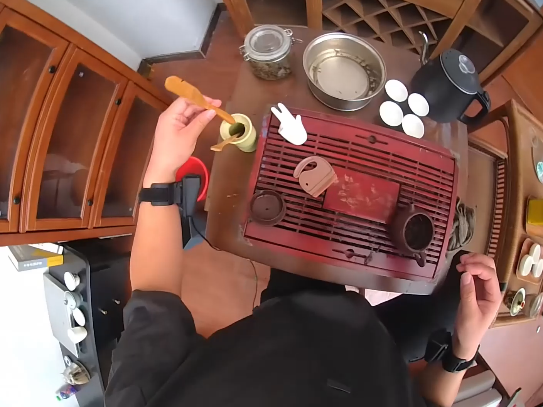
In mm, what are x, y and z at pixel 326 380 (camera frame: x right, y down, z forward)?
(72, 208, 219)

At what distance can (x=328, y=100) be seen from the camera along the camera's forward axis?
47.6cm

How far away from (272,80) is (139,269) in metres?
0.482

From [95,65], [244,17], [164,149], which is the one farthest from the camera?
[244,17]

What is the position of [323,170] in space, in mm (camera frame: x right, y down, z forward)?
(94, -59, 421)

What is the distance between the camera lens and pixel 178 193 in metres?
0.364

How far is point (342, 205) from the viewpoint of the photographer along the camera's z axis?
420 millimetres

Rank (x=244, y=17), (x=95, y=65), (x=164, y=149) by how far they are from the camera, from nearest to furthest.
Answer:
1. (x=164, y=149)
2. (x=95, y=65)
3. (x=244, y=17)

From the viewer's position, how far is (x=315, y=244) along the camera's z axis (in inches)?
16.79

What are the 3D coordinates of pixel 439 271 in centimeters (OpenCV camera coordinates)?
(35.4, 13.9, 39.0)

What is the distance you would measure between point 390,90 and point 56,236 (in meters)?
1.275

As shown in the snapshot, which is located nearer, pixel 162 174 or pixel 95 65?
pixel 162 174

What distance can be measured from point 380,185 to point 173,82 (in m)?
0.382

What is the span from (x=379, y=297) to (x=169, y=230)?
1056 mm

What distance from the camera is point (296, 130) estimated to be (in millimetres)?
417

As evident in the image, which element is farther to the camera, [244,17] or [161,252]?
[244,17]

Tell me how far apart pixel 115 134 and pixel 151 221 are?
2.602ft

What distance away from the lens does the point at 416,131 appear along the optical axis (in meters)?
0.407

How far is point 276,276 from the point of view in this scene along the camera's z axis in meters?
0.633

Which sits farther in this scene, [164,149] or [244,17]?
[244,17]

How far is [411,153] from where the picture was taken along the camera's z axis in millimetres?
402

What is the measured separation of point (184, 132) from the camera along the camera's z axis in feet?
1.082

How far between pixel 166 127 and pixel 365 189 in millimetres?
353
